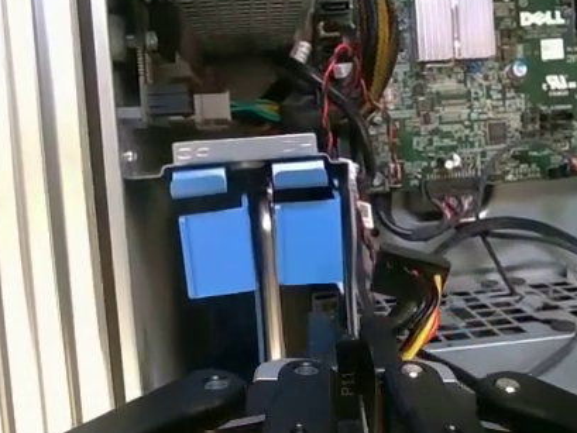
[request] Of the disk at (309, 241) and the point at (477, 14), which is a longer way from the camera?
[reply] point at (477, 14)
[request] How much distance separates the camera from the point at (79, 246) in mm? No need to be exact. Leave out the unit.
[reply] 160
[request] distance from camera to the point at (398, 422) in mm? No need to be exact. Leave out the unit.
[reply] 103
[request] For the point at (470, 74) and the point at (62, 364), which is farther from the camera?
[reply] point at (470, 74)
